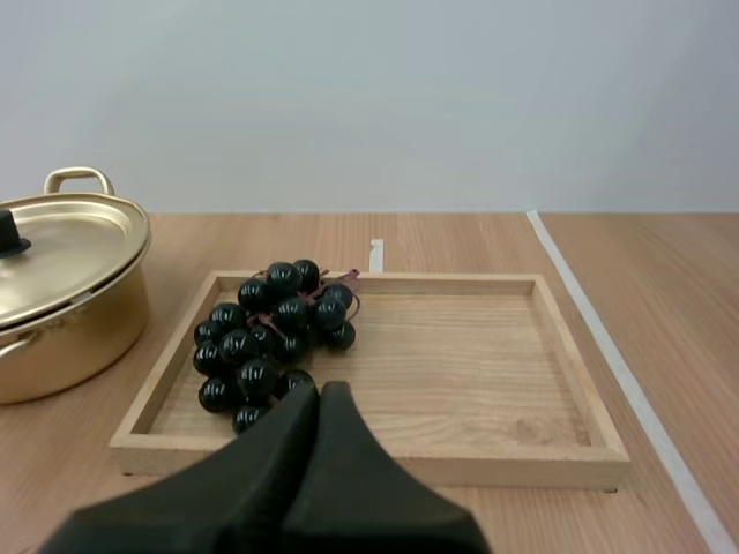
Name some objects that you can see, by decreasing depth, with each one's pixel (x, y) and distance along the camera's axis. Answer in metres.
- wooden tray: [461, 379]; 0.279 m
- gold pot: [74, 300]; 0.247 m
- black grape bunch: [248, 351]; 0.234 m

